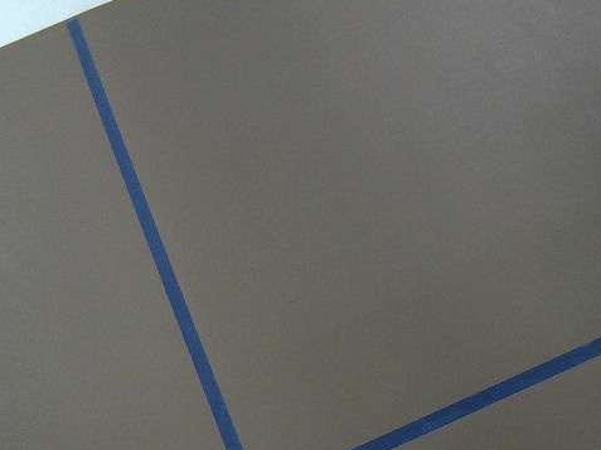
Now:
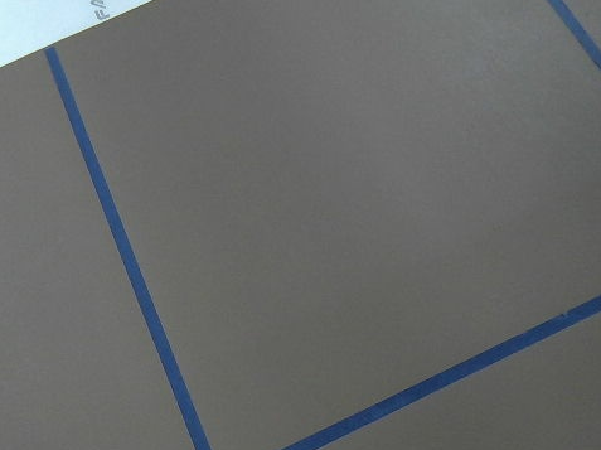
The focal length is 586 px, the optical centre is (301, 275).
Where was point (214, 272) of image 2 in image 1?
[252, 269]
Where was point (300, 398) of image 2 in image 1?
[344, 408]
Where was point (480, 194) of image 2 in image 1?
[541, 192]
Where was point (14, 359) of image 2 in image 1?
[35, 357]
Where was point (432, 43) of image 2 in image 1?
[490, 25]
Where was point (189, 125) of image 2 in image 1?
[225, 107]
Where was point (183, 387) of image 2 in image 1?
[217, 392]
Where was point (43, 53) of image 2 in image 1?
[65, 25]
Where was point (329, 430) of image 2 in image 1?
[375, 443]
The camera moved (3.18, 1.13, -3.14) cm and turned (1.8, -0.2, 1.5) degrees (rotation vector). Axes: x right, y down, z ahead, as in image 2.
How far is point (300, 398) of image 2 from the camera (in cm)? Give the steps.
In image 1: (344, 408)
Lens distortion: small
Without the rotation = (344, 408) rotated by (-1.8, 0.2, -1.5) degrees = (350, 426)
Parallax in x = 350 - 300 = 50 px
Pixels from centre = 350 - 301 = 49 px
Depth = (focal length · move right - pixels from centre · move ahead) / parallax = (586 · 3.18 - 49 · (-3.14)) / 50 = (1863.48 - (-153.86)) / 50 = 2017.34 / 50 = 40.3 cm
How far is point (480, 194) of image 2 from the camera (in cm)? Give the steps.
In image 1: (541, 192)
Lens distortion: small
Without the rotation = (541, 192) rotated by (-1.8, 0.2, -1.5) degrees = (540, 204)
Parallax in x = 540 - 480 = 60 px
Pixels from centre = 540 - 301 = 239 px
Depth = (focal length · move right - pixels from centre · move ahead) / parallax = (586 · 3.18 - 239 · (-3.14)) / 60 = (1863.48 - (-750.46)) / 60 = 2613.94 / 60 = 43.6 cm
